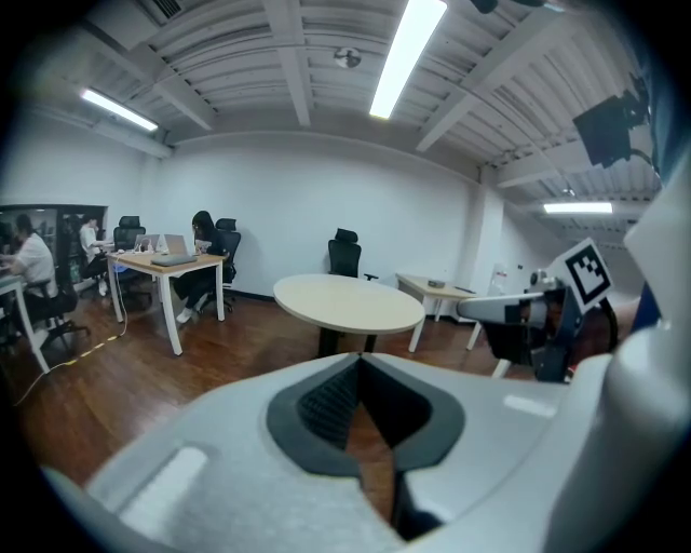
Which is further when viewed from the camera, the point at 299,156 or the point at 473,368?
the point at 299,156

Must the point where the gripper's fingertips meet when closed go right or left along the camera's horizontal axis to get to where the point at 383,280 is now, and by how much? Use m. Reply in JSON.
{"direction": "right", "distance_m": 0.445}

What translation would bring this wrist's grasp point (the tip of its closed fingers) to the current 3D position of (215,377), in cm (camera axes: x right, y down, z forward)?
(-89.6, 61.0, 67.1)

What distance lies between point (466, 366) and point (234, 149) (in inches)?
151.94

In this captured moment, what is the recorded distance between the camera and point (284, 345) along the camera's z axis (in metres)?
1.342

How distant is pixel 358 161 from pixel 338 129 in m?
0.522

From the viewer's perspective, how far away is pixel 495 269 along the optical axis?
224.5 centimetres

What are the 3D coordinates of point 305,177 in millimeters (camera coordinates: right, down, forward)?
(-583, -1244, 1835)

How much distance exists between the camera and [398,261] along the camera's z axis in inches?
87.06

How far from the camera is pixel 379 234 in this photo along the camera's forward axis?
210.4 centimetres

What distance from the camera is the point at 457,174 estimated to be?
197.8 centimetres

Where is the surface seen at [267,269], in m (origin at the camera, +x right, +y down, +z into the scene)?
(-1.118, -0.090, 2.029)

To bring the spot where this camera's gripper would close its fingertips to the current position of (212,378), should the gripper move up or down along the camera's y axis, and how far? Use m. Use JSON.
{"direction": "down", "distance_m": 0.611}

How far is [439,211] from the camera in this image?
211.0cm

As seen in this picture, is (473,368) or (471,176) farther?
(471,176)

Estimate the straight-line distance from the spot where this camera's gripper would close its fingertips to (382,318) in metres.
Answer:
0.620

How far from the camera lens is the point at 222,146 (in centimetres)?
156.4

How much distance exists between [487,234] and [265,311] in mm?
3308

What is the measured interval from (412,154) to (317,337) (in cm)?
259.0

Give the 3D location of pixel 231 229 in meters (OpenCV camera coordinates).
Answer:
(-1.482, -0.580, 1.719)

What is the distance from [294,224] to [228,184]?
111.1 cm

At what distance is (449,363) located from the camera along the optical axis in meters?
1.393

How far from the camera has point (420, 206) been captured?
81.66 inches

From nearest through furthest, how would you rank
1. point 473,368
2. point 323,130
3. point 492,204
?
point 473,368 → point 323,130 → point 492,204

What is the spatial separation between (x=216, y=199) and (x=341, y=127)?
191.6cm

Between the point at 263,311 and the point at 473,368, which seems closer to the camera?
the point at 473,368

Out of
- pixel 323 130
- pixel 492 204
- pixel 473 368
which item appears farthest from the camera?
pixel 492 204
